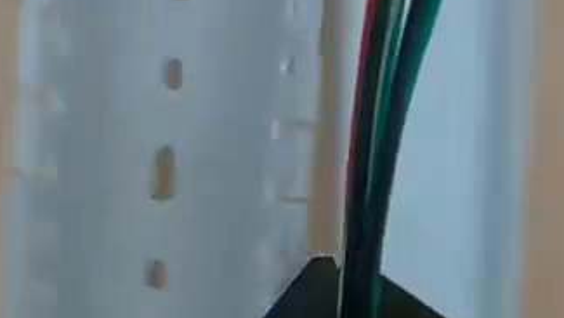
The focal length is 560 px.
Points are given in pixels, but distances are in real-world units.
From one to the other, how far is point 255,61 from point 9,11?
0.058m

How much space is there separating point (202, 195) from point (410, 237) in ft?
0.190

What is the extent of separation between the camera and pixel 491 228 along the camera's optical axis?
15.9 cm

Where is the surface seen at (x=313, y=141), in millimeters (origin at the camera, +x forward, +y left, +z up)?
(147, -8, 4)

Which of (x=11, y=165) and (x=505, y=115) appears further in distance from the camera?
(x=505, y=115)

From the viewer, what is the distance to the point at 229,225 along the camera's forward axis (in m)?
0.143

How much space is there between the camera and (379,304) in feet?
0.269

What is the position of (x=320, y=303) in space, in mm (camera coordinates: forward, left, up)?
(82, -6, -21)

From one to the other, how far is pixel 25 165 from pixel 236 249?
5.5 centimetres

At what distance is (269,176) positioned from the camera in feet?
0.475

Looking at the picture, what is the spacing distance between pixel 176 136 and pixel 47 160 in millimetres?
31

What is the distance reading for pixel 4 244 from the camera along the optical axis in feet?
0.433

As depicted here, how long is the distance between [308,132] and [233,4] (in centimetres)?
3.7

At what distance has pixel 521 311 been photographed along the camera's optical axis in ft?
0.534

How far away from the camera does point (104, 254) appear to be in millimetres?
137

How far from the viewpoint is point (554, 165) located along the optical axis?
0.163 metres

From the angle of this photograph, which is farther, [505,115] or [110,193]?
[505,115]

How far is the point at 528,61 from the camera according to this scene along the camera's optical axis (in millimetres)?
159

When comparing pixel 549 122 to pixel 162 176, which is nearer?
pixel 162 176

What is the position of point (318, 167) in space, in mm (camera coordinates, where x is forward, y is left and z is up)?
(148, -10, -2)
